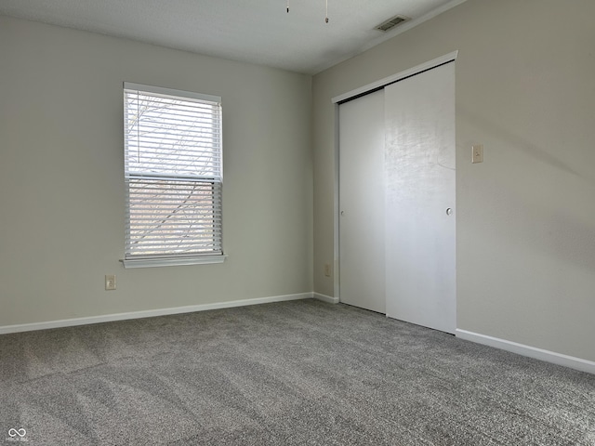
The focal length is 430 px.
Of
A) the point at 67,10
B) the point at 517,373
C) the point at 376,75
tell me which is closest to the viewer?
the point at 517,373

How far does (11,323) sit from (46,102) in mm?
1708

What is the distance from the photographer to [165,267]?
3.78m

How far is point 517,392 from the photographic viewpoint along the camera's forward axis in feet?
6.77

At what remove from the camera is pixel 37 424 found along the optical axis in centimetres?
175

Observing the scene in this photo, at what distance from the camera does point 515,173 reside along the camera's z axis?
2668 mm

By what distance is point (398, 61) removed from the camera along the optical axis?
138 inches

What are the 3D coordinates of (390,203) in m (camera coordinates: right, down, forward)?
(0.79, -0.17, 3.62)

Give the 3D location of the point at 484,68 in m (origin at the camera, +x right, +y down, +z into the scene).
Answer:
(1.25, -1.03, 2.84)

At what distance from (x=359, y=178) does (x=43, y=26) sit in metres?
2.87

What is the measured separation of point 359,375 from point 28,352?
2.08m

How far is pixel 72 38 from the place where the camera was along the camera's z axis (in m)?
3.40

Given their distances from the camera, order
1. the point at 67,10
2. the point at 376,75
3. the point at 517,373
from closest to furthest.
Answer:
the point at 517,373 < the point at 67,10 < the point at 376,75

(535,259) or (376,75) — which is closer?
(535,259)

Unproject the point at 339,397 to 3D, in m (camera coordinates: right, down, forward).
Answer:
(0.20, 0.82, 2.00)

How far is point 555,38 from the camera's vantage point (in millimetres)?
2463

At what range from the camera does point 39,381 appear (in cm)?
222

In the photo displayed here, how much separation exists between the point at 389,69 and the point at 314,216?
65.8 inches

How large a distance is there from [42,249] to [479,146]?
3.31m

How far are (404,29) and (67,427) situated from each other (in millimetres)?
3407

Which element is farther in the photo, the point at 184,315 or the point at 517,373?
the point at 184,315

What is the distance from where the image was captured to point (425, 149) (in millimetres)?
3295

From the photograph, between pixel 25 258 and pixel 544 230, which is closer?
pixel 544 230
